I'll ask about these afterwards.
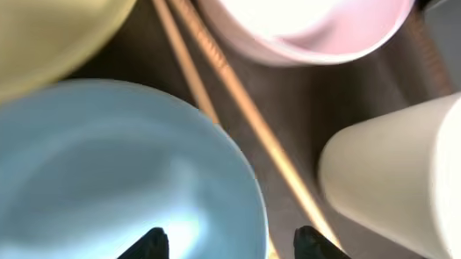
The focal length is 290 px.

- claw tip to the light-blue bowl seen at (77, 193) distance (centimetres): 7.9
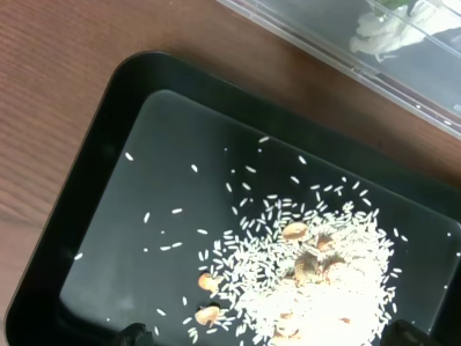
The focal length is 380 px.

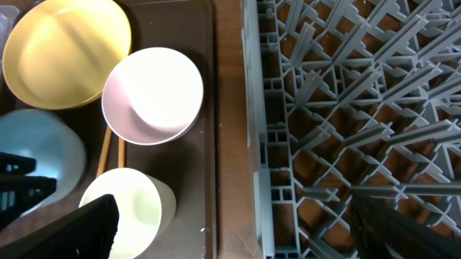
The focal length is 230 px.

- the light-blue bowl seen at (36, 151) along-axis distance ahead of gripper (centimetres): 15.4
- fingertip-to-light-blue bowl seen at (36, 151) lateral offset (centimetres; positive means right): -21.8
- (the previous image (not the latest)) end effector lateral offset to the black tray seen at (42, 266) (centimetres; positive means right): -12.9
